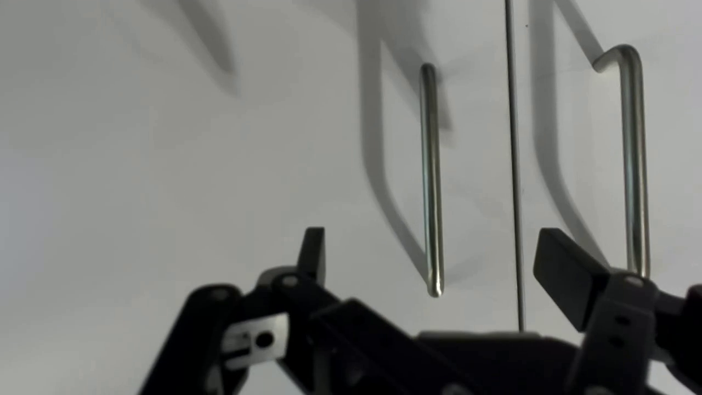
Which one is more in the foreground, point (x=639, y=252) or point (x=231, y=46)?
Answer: Looks like point (x=639, y=252).
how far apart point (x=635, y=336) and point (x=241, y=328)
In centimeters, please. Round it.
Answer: I'd say 9 centimetres.
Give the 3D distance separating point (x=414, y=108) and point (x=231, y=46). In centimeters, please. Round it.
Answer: approx 11 centimetres
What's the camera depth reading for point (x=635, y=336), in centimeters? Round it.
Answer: Roughly 9 centimetres from the viewpoint.
